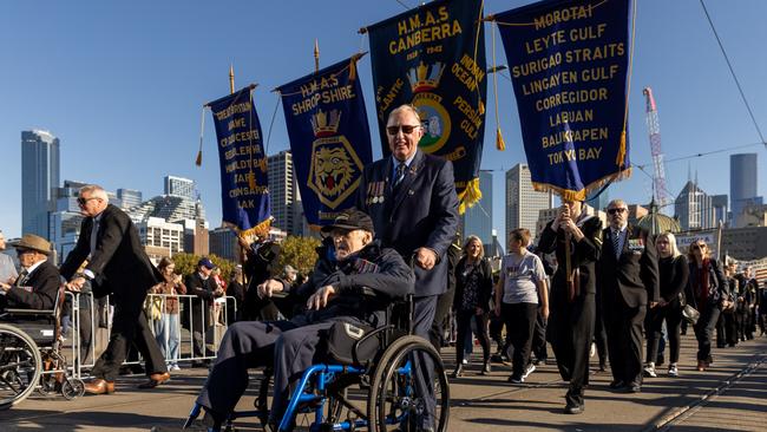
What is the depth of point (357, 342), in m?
3.523
